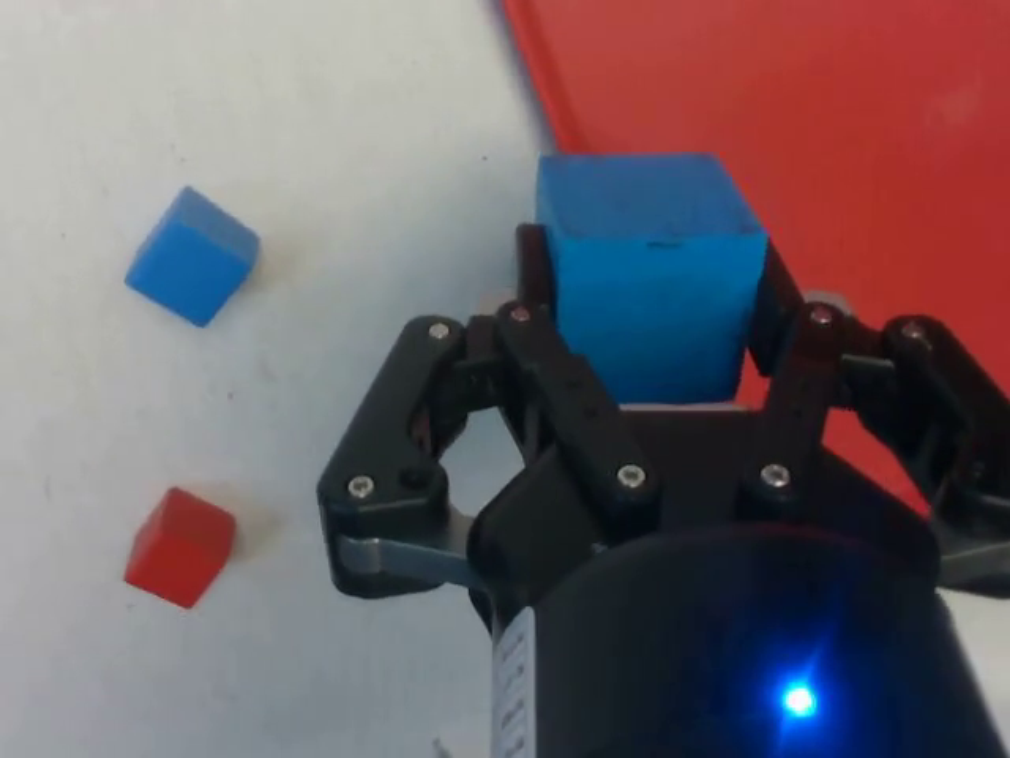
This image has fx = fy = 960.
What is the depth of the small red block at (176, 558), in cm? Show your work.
Actual size ≈ 4.0 cm
Endpoints: (158, 595), (205, 501)
Size in pixels = √((205 − 158)² + (595 − 501)²) = 105 px
Distance = focal length × actual size / size in pixels = 960 × 4.0 / 105 = 36.6 cm
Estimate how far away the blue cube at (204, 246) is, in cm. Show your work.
Actual size ≈ 3.8 cm
Endpoints: (163, 304), (227, 214)
Size in pixels = √((227 − 163)² + (304 − 214)²) = 110 px
Distance = focal length × actual size / size in pixels = 960 × 3.8 / 110 = 33.2 cm
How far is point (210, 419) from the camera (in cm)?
37.0
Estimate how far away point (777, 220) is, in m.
0.357
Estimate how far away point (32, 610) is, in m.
0.405
